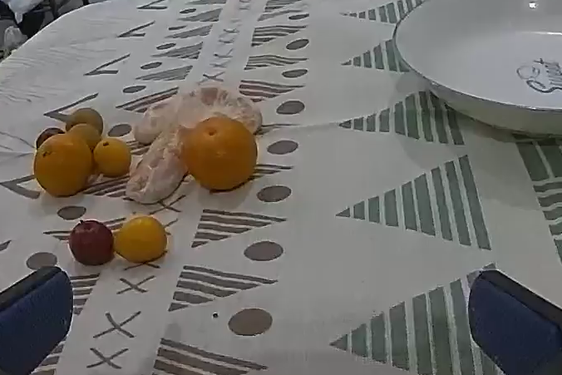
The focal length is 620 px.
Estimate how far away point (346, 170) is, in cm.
34.6
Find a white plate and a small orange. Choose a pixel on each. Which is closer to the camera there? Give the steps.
White plate: at (524, 54), depth ≈ 41.5 cm
Small orange: at (219, 151), depth ≈ 34.0 cm
Compare the depths: 34.0 < 41.5
Answer: small orange
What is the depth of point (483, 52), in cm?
42.5
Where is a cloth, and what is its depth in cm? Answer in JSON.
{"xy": [302, 309], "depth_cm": 26.3}
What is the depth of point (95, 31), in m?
0.653
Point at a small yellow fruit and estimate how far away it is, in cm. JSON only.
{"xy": [140, 242], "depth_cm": 30.6}
